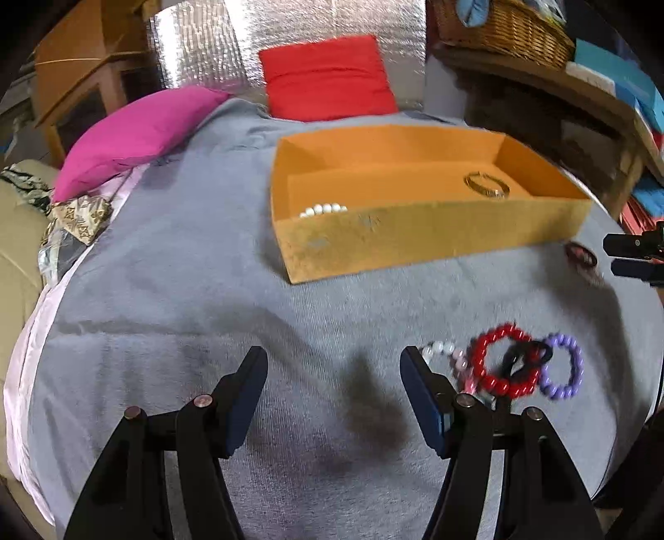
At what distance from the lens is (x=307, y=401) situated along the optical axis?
0.144 m

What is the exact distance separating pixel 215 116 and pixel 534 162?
2.054 ft

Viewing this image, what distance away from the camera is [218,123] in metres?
0.439

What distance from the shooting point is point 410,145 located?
1.007 ft

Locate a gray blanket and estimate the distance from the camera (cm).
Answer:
(186,290), 21.1 cm

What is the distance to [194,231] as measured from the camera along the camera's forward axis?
10.69 inches

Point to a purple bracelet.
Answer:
[566, 371]

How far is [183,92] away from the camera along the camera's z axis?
0.378 metres

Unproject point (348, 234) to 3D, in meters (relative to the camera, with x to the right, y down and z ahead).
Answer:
(0.012, -0.035, 0.171)

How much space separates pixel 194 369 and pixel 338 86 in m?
0.797

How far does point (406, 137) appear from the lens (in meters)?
0.297

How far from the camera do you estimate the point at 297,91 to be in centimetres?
59.4

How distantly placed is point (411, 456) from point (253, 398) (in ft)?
0.311

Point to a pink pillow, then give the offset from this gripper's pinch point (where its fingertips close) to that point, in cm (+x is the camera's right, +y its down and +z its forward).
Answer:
(137, 133), offset (-32.0, -28.6, 13.9)

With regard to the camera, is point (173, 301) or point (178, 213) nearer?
point (173, 301)

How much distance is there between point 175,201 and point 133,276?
0.538 feet

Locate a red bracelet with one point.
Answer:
[504, 366]

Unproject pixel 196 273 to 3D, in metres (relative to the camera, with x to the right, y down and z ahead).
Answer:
(-0.132, -0.011, 0.224)

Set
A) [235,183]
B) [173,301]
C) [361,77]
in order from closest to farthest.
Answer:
[173,301] < [235,183] < [361,77]

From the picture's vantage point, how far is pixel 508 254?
0.669 ft

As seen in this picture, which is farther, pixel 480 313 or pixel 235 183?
pixel 235 183

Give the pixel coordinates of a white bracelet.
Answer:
(446, 351)

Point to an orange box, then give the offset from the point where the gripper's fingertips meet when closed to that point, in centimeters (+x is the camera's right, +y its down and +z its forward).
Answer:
(415, 236), offset (6.3, -7.1, 5.1)
